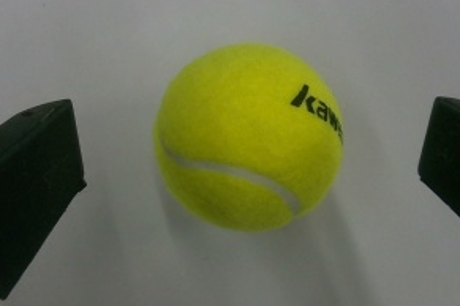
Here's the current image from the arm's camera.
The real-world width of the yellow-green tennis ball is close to 59 millimeters.
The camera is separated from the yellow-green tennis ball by 94 millimeters.
